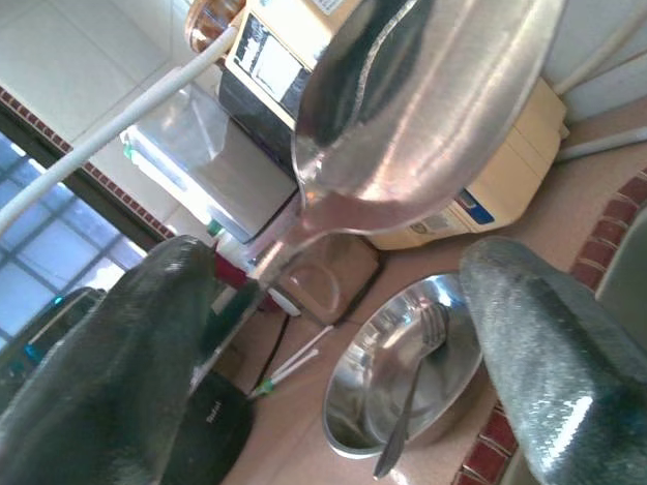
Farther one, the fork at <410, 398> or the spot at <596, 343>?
fork at <410, 398>
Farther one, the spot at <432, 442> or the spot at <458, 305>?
spot at <458, 305>
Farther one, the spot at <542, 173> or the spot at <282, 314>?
spot at <282, 314>
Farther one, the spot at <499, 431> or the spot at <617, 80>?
spot at <617, 80>
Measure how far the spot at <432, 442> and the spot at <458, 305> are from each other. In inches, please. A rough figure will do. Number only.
4
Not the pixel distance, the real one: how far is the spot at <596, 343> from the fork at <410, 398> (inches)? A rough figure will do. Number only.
10
